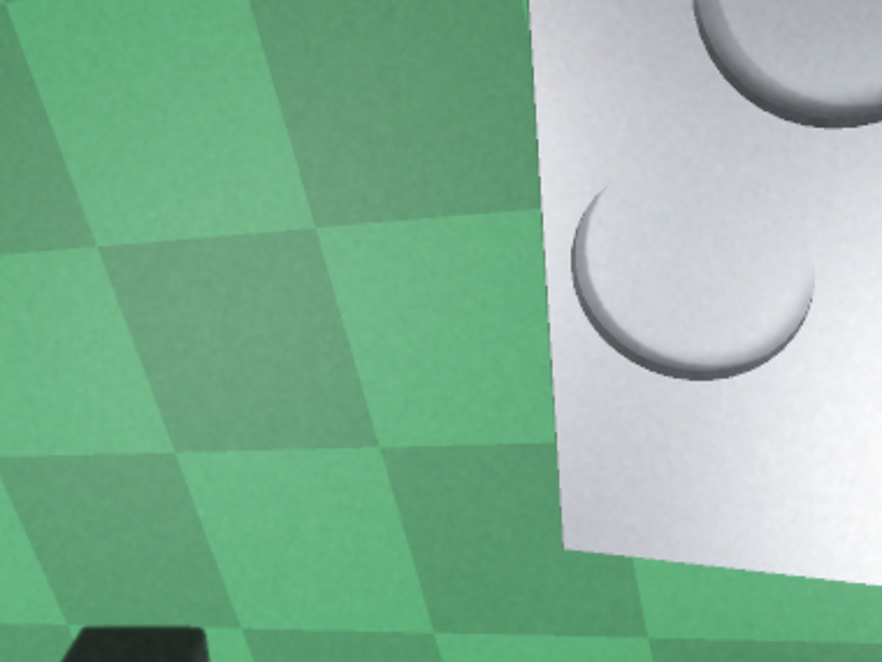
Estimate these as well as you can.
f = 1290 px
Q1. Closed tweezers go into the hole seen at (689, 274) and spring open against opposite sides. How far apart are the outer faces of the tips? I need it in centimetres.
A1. 4

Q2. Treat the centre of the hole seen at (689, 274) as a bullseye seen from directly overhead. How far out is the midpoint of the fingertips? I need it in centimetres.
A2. 4

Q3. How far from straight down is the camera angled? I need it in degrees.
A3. 34

